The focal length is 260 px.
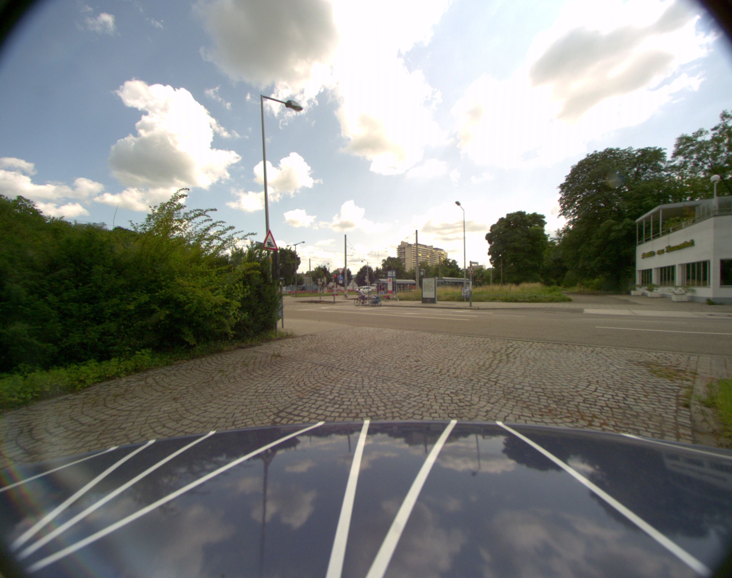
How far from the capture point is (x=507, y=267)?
6304cm

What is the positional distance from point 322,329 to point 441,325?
504 centimetres

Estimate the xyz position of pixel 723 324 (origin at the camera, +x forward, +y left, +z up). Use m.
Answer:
(11.09, -15.34, -1.39)

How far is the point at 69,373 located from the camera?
4435mm

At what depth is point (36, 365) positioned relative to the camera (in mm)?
4105

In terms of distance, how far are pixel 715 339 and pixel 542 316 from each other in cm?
793

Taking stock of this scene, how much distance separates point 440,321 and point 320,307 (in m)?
13.5

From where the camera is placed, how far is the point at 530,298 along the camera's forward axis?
67.0ft

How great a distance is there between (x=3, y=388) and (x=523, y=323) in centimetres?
1448

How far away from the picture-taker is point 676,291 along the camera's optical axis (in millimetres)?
16745

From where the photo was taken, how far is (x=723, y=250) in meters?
14.1

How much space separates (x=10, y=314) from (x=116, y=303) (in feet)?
4.22

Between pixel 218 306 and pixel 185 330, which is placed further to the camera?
pixel 185 330

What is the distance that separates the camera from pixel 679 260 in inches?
695

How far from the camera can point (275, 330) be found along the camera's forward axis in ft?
27.4

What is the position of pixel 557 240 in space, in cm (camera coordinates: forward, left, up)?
(5102, -3776, 1026)

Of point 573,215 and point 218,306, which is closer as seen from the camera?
point 218,306

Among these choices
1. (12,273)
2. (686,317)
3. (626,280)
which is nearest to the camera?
(12,273)

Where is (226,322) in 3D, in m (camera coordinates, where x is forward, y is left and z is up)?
(7.38, 4.05, -0.88)

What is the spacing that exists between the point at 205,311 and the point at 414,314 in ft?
41.1

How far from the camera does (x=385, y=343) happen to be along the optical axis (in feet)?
25.5

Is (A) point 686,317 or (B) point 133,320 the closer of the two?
(B) point 133,320

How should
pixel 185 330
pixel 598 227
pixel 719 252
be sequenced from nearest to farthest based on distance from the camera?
pixel 185 330 → pixel 719 252 → pixel 598 227
